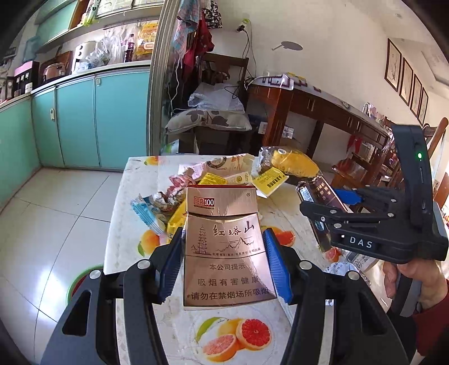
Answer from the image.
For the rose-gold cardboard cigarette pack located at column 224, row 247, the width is 50 mm.
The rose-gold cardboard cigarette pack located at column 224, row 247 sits 106 mm from the camera.
